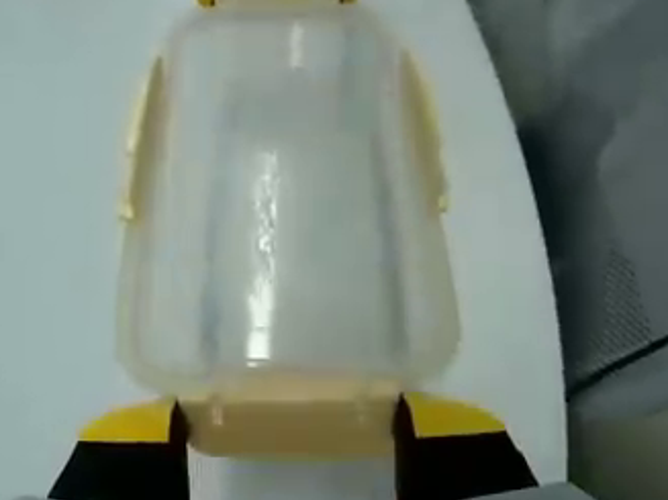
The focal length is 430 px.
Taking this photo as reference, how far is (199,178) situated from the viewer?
0.202 metres

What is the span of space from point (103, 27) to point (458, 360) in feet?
1.275

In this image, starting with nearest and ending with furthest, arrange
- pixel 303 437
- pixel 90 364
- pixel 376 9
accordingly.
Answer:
pixel 303 437 → pixel 90 364 → pixel 376 9

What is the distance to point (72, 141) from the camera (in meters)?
0.268

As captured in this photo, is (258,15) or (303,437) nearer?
(303,437)

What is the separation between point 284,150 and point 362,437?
0.469 feet

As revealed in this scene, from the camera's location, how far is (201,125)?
0.208m

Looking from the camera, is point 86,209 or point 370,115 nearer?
point 370,115

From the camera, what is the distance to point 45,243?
0.241m

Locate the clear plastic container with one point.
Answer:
(287, 217)

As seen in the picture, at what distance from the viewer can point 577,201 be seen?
0.895ft

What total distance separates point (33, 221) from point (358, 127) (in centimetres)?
22.5

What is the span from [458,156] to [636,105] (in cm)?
13.6

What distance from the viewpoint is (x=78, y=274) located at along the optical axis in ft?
0.776

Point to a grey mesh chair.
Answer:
(644, 115)

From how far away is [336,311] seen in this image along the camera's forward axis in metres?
0.192

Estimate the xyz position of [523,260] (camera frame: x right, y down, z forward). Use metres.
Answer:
(0.121, 0.009, 0.258)

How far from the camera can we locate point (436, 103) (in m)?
0.295

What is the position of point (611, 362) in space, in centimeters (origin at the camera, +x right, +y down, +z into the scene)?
(17.2, 7.4, 22.1)
